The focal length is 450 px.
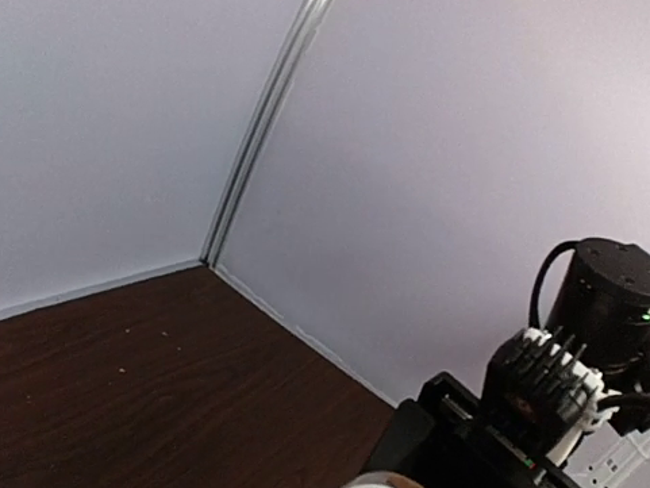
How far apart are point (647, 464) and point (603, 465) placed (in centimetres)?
30.0

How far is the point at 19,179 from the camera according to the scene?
48.4 centimetres

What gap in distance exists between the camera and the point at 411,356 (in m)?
0.762

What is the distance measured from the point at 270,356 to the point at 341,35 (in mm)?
568

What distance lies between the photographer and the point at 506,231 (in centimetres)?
66.7

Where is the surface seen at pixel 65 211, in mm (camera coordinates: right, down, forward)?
(-366, -52, 574)

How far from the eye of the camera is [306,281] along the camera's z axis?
850mm

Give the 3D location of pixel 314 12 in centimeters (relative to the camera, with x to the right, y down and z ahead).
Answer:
(-2.2, -42.4, 76.5)

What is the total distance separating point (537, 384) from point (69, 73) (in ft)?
1.880

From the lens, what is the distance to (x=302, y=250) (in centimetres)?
84.7

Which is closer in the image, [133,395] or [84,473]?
[84,473]

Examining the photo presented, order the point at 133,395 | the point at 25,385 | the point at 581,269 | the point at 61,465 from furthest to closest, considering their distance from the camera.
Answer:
the point at 133,395 > the point at 25,385 > the point at 61,465 > the point at 581,269

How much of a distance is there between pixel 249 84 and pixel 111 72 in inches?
11.39

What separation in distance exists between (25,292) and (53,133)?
0.781ft

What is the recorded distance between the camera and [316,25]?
779mm

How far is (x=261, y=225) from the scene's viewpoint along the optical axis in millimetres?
885

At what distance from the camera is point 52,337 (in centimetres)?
53.4

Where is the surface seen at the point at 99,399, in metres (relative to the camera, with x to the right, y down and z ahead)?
(-0.278, 0.184, 0.487)

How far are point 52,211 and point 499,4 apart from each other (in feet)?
2.410

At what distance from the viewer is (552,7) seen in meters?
0.588

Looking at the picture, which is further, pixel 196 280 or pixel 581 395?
pixel 196 280

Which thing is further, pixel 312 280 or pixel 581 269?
pixel 312 280

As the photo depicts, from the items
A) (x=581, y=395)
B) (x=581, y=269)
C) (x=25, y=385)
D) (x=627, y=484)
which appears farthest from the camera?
(x=627, y=484)
